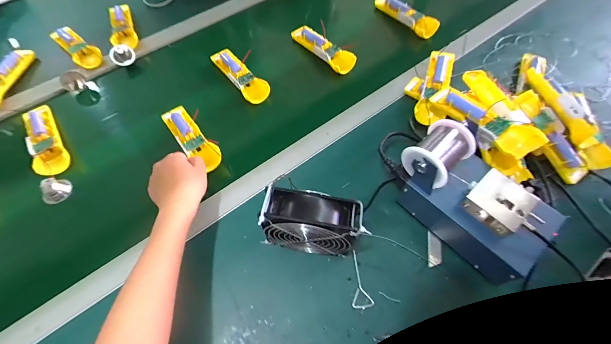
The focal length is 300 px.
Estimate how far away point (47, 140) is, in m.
0.535
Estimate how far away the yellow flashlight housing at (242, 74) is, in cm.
62.5
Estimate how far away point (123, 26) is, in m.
0.681
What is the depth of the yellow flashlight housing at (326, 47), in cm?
65.8
